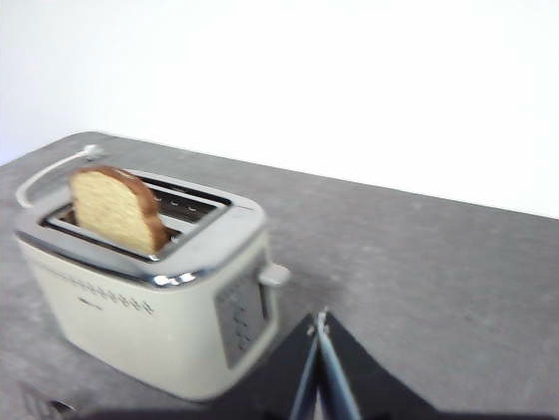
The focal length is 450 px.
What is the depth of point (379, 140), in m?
0.804
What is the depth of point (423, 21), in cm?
67.0
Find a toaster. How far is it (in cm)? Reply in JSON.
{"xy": [182, 317], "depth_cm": 39.0}
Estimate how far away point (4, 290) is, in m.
0.639
